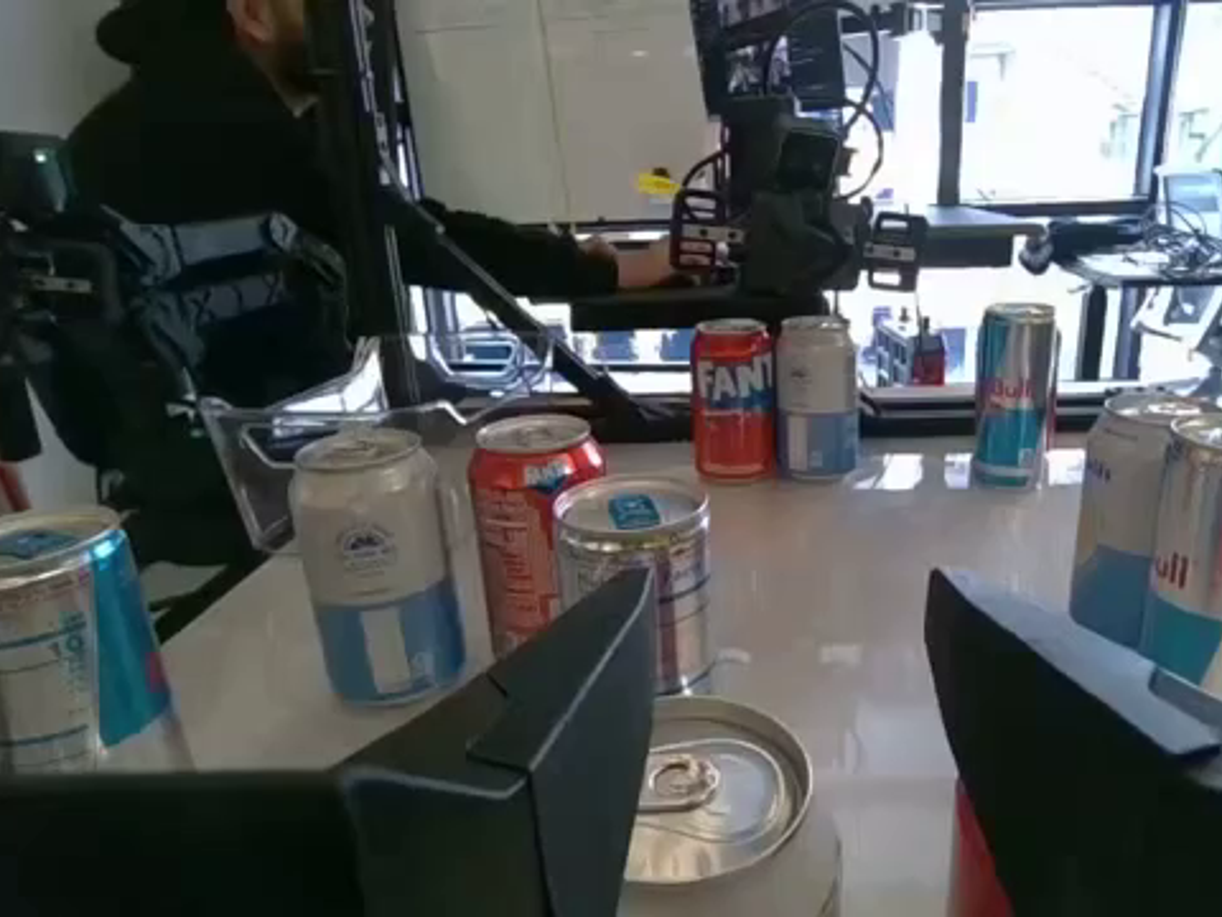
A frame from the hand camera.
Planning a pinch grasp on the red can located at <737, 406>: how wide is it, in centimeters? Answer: 6.3 cm.
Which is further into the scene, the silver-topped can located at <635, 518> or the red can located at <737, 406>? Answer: The red can.
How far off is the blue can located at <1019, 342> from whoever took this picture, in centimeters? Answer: 59.4 cm.
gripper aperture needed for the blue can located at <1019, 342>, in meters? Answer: 0.055 m.
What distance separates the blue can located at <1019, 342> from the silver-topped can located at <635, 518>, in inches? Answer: 16.5 in.
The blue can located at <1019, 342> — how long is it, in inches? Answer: 5.4 in.
